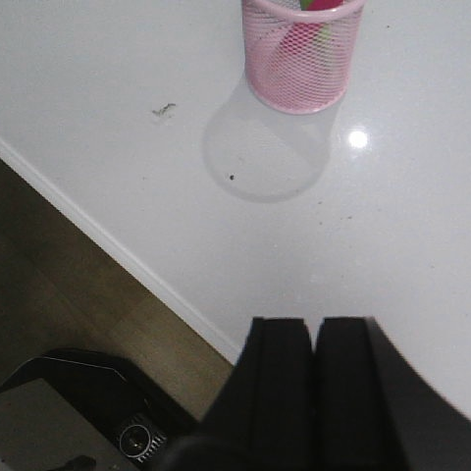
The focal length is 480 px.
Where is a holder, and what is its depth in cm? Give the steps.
Location: (301, 54)
Edge pixels: (245, 57), (351, 57)
Apparent size = 351 − 245 = 106 px
True size ≈ 7.3 cm
Depth = focal length × true size / apparent size = 480 × 7.3 / 106 = 33.1 cm
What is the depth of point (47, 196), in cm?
33.0
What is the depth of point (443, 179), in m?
0.356
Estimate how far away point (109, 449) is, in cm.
80.2
